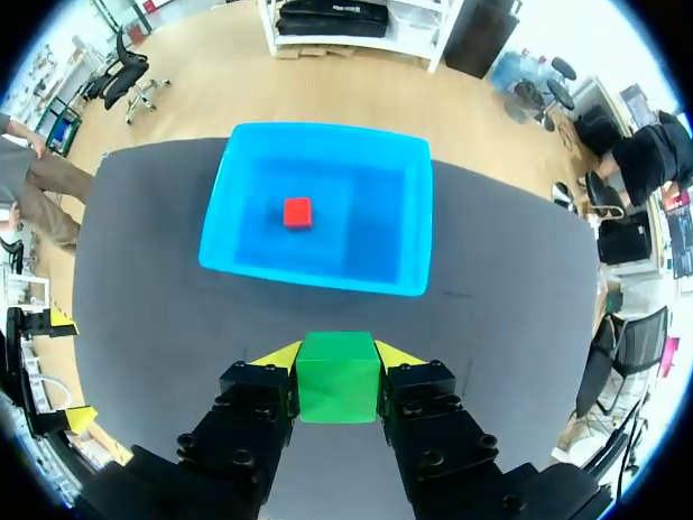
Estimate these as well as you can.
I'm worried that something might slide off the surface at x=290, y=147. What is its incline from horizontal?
85°.
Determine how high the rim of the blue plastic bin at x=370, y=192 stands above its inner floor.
7.0 centimetres.
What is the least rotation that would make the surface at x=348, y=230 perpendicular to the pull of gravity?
1°.
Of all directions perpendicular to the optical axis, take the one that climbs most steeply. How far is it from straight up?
83°.
